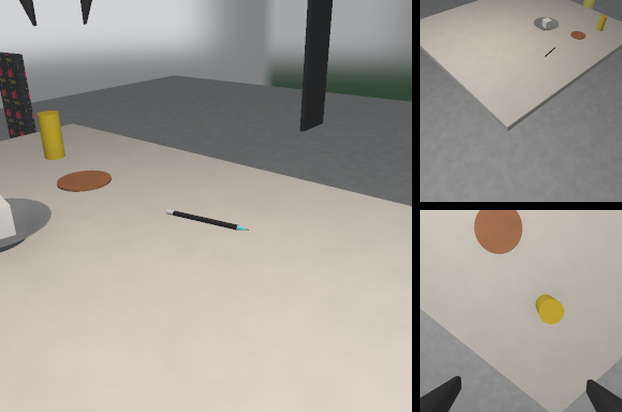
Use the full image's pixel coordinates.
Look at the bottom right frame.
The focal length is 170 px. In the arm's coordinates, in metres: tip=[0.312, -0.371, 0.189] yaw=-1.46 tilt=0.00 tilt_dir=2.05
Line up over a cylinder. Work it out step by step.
Cylinder: pixel (549, 309)
Going straight down, the gripper lands at: (524, 315)
Offset right in the image ≈ 0.037 m
Offset up in the image ≈ 0.028 m
Image right, in the arm's axes = (cos(yaw), sin(yaw)) = (cos(-1.46), sin(-1.46)) = (0.111, -0.994)
Image up, in the arm's axes = (-sin(yaw), cos(yaw)) = (0.994, 0.111)
Move = offset right · image right + offset up · image up = 0.037 · (0.111, -0.994) + 0.028 · (0.994, 0.111) = (0.032, -0.034) m
New position = tip + move = (0.312, -0.371) + (0.032, -0.034) = (0.344, -0.405) m
Distance to move = √(0.032² + (-0.034)²) = 0.047 m
Already lined up (within 0.02 m)? 0.047 ≥ 0.02, so no
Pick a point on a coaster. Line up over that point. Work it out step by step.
Coaster: pixel (498, 227)
Going straight down, the gripper lands at: (524, 315)
Offset right in the image ≈ -0.052 m
Offset up in the image ≈ 0.165 m
Image right, in the arm's axes = (cos(yaw), sin(yaw)) = (cos(-1.46), sin(-1.46)) = (0.111, -0.994)
Image up, in the arm's axes = (-sin(yaw), cos(yaw)) = (0.994, 0.111)
Move = offset right · image right + offset up · image up = -0.052 · (0.111, -0.994) + 0.165 · (0.994, 0.111) = (0.158, 0.070) m
New position = tip + move = (0.312, -0.371) + (0.158, 0.070) = (0.470, -0.301) m
Distance to move = √(0.158² + 0.070²) = 0.173 m
Already lined up (within 0.02 m)? 0.173 ≥ 0.02, so no
